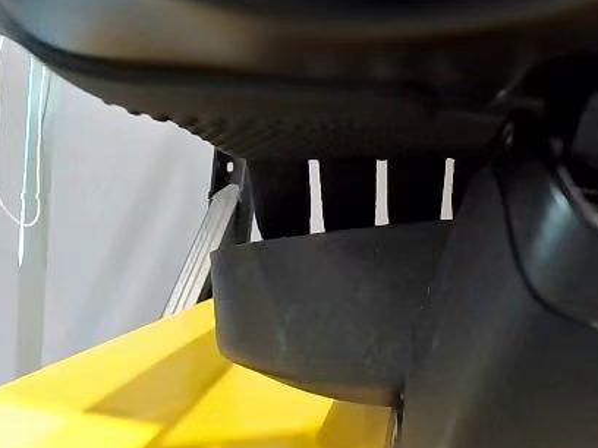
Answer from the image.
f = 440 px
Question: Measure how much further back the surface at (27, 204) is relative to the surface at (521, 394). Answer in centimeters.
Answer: 94.5 cm

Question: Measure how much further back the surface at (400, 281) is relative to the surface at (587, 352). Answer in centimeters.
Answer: 3.1 cm

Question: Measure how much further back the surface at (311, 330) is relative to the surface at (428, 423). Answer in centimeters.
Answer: 2.5 cm

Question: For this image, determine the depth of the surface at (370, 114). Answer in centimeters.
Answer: 6.4 cm

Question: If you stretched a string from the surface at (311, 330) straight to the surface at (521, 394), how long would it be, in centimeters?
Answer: 4.7 cm

